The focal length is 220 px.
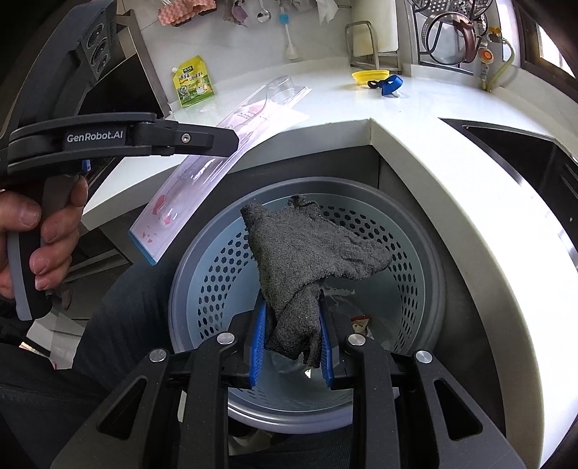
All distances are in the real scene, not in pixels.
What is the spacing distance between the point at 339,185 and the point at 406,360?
21.6cm

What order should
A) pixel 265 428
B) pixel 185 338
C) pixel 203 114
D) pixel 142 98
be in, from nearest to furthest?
pixel 265 428, pixel 185 338, pixel 203 114, pixel 142 98

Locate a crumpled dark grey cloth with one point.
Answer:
[307,249]

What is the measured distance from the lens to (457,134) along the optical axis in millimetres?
168

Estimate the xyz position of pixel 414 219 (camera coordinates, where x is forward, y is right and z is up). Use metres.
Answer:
(0.192, 0.121, 0.026)

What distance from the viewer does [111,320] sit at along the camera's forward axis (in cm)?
23.8

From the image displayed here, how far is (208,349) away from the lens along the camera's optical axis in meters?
0.068

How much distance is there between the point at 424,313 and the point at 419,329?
0.014 metres

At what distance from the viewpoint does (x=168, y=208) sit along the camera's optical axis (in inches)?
5.25

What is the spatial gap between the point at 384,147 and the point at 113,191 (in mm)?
383

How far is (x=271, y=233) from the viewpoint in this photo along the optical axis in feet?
0.415

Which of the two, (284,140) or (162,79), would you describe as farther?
(162,79)

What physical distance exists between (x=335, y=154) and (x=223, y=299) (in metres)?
0.237

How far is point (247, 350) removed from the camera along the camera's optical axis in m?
0.072

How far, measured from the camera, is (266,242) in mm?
121

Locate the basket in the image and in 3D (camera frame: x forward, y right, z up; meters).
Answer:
[415, 260], at (0.190, 0.121, -0.014)

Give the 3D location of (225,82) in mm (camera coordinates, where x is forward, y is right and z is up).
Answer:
(585, -221, 564)

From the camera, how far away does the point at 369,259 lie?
0.130 meters

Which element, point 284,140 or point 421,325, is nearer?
point 421,325

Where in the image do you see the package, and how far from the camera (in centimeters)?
[188,195], 13.3 centimeters
